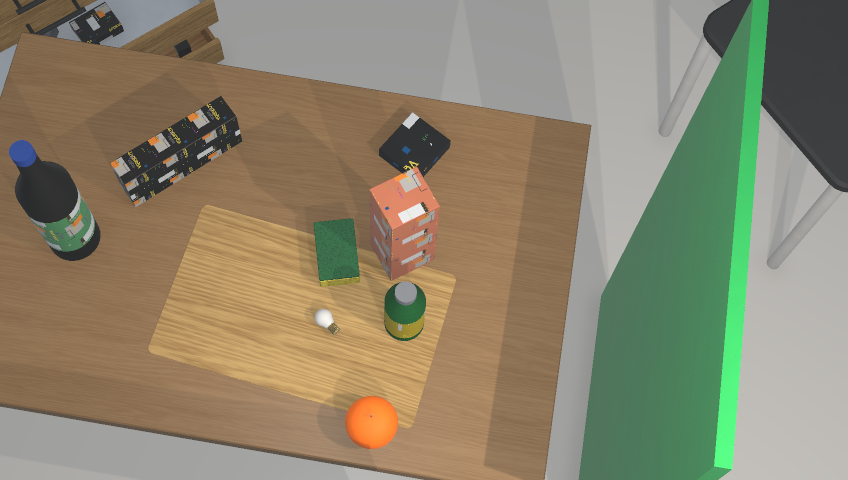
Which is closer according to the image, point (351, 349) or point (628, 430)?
point (351, 349)

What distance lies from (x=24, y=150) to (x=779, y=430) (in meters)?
1.683

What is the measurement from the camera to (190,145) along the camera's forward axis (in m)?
1.850

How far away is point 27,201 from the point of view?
168.4 cm

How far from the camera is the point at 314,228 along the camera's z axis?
1863 millimetres

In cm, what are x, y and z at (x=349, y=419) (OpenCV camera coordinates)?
(-10.2, 24.6, 174.1)

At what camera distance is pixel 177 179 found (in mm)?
1913

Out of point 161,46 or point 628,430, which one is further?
point 161,46

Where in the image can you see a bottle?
[404, 311]

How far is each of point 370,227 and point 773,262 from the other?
1222mm

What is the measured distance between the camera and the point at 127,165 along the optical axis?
1.833 meters

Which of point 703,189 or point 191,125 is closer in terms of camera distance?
point 703,189

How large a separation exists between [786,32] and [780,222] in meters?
0.515

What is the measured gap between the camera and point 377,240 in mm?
1819

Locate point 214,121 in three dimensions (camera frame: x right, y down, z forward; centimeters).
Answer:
(-30.7, -17.4, 186.2)

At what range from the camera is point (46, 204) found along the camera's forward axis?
1686mm

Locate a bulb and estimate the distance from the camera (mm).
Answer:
[326, 321], 1824 mm

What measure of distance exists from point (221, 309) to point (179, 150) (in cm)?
23.9

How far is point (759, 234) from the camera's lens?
9.118 feet
